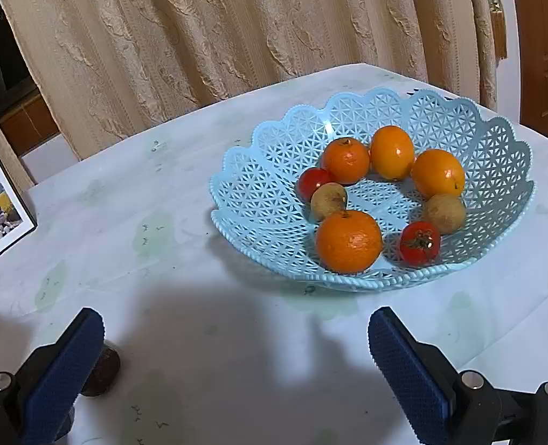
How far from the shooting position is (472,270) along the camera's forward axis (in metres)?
0.172

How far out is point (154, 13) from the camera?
23.19 inches

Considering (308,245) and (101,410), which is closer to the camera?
(101,410)

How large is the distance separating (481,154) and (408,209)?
72mm

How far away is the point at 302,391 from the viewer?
15.0cm

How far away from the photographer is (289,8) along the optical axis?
67.0 cm

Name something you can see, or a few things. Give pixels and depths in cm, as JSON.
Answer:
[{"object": "blue lattice basket", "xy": [263, 200], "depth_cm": 24.5}, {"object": "brown fruit", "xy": [104, 372], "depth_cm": 16.6}]

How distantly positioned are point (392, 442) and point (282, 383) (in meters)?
0.064

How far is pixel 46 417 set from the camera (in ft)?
0.186

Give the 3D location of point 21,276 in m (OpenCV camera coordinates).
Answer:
(-0.290, 0.065, 0.300)

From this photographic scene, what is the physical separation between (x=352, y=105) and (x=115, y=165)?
0.354 meters

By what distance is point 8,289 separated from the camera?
28.8 cm

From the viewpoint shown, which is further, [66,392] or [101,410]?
[101,410]

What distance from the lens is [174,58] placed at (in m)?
0.663

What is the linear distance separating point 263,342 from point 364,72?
18.17 inches

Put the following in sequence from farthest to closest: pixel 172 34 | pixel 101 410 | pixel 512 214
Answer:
pixel 172 34
pixel 101 410
pixel 512 214

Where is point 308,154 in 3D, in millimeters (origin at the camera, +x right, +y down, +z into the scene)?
(30, -59, 282)

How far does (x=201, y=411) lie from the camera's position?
151mm
